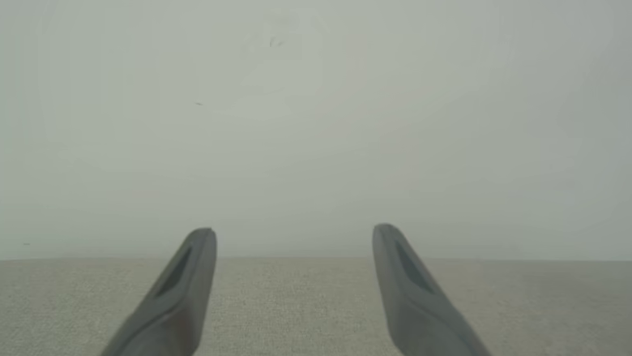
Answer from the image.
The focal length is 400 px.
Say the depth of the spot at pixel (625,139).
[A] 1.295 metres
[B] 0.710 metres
[B] 0.710 metres

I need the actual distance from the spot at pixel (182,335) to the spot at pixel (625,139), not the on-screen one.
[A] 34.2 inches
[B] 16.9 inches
[A] 34.2 inches

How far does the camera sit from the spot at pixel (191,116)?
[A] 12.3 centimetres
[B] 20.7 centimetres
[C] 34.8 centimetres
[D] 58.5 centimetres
[D] 58.5 centimetres

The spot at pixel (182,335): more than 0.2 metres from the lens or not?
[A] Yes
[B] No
[B] No

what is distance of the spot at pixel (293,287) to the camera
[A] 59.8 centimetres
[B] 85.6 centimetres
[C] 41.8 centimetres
[C] 41.8 centimetres

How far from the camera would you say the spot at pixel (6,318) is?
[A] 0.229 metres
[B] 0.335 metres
[B] 0.335 metres

